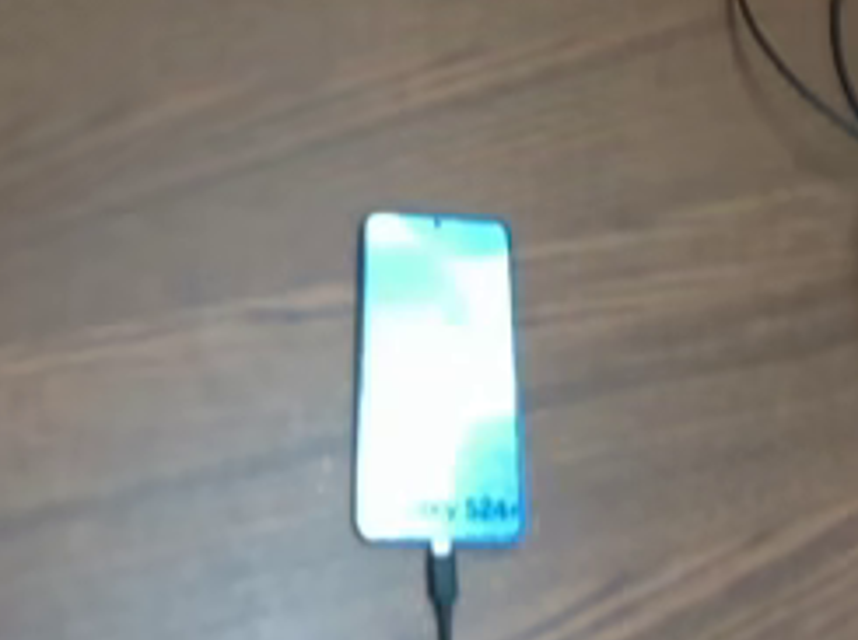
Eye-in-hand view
I need the width of the phone. Answer in cm. A rough figure will do. Answer in JSON. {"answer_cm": 7}
Say the depth of the phone. Answer in cm. A rough figure will do. Answer in JSON. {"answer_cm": 53}
Measure the phone for me, longest side. Answer in cm. A rough figure will do. Answer in JSON. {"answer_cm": 16}
